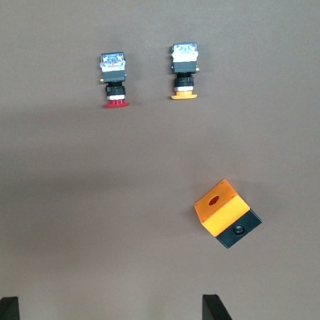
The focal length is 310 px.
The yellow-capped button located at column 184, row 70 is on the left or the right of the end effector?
right
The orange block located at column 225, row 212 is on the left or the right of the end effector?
right
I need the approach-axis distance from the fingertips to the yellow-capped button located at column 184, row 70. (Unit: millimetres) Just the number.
312
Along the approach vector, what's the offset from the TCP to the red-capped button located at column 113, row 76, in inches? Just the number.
12.3
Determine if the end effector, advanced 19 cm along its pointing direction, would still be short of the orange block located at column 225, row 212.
yes
